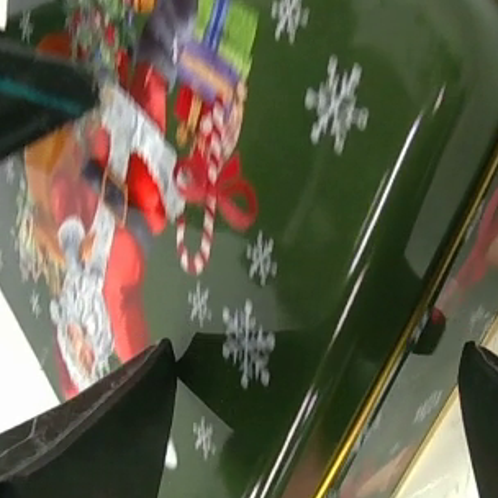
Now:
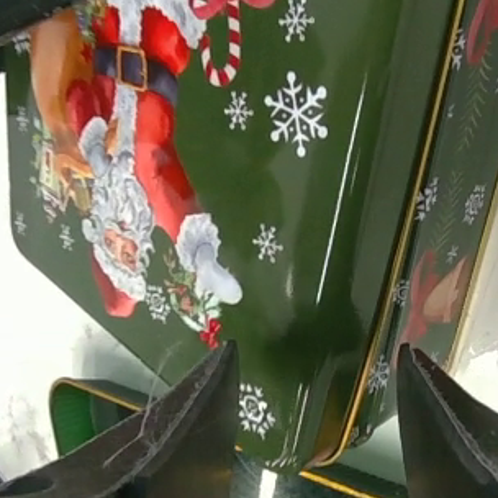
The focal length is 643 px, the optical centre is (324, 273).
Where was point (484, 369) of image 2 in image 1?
hidden
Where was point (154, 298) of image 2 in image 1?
hidden
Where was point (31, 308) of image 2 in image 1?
hidden
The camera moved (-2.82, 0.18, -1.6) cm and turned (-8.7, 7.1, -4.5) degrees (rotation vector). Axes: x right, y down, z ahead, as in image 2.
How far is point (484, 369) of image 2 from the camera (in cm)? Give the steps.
Same point in image 1: hidden, so can't triangulate
Depth ≈ 19.6 cm
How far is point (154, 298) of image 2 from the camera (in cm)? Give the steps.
Same point in image 1: hidden, so can't triangulate
Depth ≈ 18.8 cm
